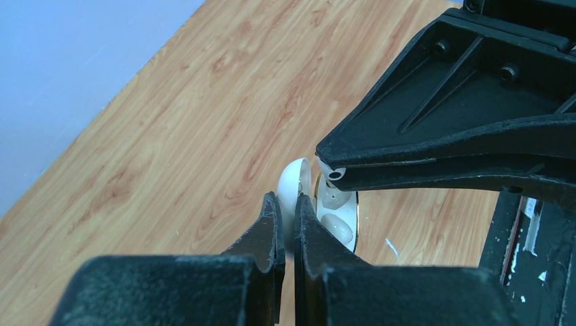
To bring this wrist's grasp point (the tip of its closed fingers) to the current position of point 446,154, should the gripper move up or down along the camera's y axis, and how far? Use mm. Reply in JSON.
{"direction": "up", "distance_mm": 22}

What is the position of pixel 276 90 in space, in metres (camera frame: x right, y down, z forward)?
(-0.033, -0.144, 0.563)

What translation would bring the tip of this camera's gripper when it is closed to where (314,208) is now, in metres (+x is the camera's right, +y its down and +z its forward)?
(0.013, 0.005, 0.005)

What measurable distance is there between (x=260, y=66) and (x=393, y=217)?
0.384 meters

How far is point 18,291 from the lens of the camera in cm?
44.2

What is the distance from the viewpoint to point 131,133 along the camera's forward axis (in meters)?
0.550

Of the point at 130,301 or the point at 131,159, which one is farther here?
the point at 131,159

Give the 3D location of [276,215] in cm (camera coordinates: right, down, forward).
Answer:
(-0.7, 2.0, 11.8)

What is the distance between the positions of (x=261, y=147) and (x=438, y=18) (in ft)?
1.331

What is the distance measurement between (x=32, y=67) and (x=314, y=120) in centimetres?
45.7

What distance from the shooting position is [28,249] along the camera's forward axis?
468mm

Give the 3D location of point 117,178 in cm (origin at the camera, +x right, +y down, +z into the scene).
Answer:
(-30.8, 2.3, 51.1)

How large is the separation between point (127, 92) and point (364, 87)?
0.474 meters

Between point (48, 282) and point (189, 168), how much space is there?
0.269 m

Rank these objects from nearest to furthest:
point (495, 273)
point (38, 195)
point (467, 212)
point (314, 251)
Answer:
point (314, 251) < point (495, 273) < point (467, 212) < point (38, 195)

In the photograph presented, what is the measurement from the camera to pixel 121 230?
0.469m

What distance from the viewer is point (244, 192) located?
479 mm

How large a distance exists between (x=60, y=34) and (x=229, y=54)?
0.932 ft

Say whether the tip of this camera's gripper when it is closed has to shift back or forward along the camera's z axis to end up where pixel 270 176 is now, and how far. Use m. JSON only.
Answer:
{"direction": "forward", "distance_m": 0.337}

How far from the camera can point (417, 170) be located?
133mm

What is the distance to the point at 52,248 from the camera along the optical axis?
0.466m

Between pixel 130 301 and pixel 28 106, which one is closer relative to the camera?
pixel 130 301

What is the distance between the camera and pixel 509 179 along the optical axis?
4.81 inches

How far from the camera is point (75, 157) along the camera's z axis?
538 mm

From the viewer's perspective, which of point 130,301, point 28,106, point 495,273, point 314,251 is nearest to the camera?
point 130,301

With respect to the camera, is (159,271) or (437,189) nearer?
(159,271)

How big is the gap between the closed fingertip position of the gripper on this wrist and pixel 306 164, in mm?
20
